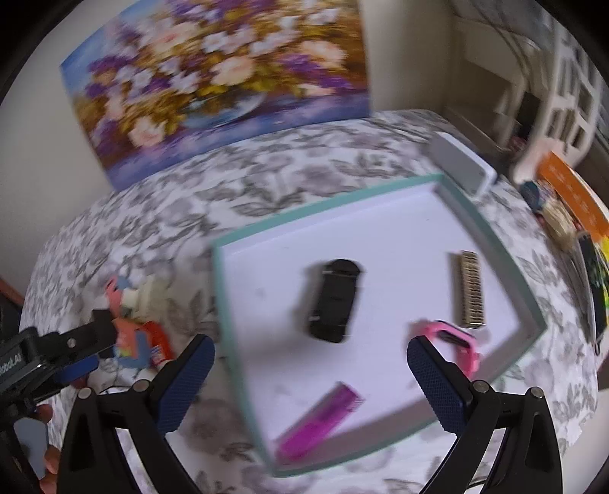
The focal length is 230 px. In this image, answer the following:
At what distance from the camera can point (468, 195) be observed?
0.267 meters

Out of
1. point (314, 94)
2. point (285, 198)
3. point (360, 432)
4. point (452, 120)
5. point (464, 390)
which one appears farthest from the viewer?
point (452, 120)

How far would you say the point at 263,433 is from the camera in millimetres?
159

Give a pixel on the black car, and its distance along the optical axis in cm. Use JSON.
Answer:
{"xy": [335, 300], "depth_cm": 18.9}

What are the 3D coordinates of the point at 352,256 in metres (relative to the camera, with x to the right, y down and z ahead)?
(0.045, -0.012, 0.236)

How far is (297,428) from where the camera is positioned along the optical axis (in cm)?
16.3

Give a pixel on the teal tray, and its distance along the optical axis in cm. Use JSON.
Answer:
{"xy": [491, 243], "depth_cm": 20.7}

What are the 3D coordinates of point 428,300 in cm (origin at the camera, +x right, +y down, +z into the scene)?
(11.5, 3.1, 20.3)

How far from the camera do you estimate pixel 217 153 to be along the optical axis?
1.240 feet

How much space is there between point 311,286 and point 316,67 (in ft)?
1.241

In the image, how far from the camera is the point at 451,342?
176 mm

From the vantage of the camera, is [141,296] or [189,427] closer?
[189,427]

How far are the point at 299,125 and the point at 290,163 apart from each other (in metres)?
0.131

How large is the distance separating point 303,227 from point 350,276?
0.293 ft

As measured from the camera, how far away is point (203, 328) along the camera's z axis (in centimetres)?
21.8

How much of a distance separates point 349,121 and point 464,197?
27.6 centimetres

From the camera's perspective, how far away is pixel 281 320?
212 mm

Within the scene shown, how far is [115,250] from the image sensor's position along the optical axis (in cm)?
29.6

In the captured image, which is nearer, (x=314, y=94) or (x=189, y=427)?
(x=189, y=427)
